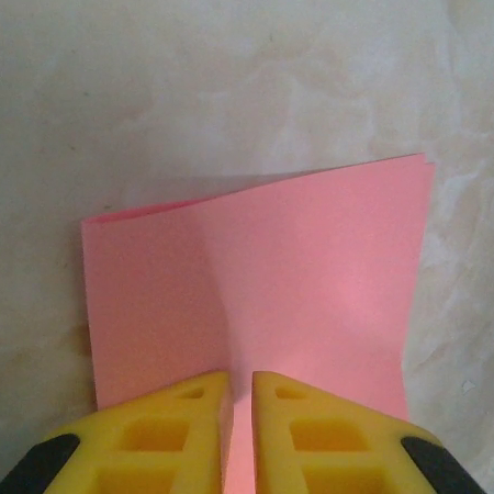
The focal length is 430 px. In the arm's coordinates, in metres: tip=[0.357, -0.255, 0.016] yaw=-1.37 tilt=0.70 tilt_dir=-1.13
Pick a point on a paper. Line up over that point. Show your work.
Paper: at (284, 277)
Where the gripper would land: (235, 388)
Error right in the picture ≈ 0.013 m
Error up in the picture ≈ 0.023 m
Picture right, in the arm's axes = (cos(yaw), sin(yaw)) = (cos(-1.37), sin(-1.37)) = (0.199, -0.980)
Picture up, in the arm's axes = (-sin(yaw), cos(yaw)) = (0.980, 0.199)
Move = error right * picture right + error up * picture up = 0.013 * (0.199, -0.980) + 0.023 * (0.980, 0.199) = (0.025, -0.008) m
New position = tip + move = (0.357, -0.255) + (0.025, -0.008) = (0.382, -0.263) m
Distance to move = sqrt(0.025^2 + (-0.008)^2) = 0.026 m
Lined up already (within 0.02 m)? 0.026 >= 0.02, so no
